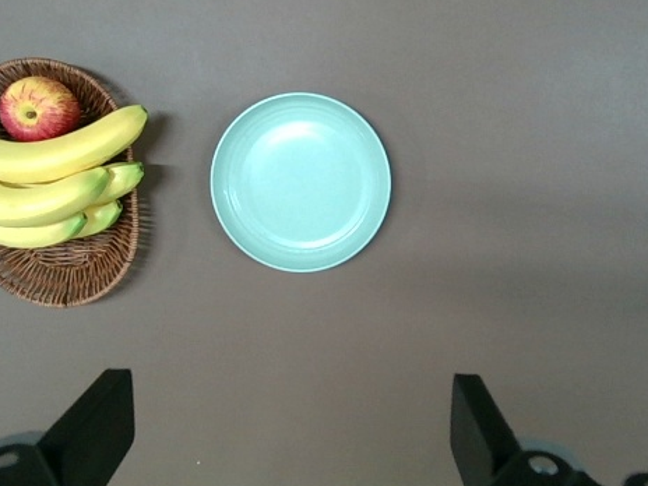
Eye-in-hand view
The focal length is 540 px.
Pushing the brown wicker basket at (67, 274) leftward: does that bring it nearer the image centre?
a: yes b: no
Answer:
b
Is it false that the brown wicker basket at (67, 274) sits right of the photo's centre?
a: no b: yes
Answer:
b
